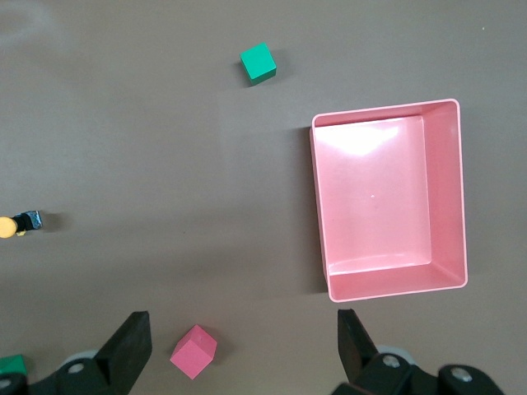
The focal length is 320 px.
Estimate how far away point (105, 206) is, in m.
0.633
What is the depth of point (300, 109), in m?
0.611
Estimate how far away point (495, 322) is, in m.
0.665
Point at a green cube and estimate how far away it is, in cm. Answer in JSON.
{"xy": [257, 59], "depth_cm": 55.6}
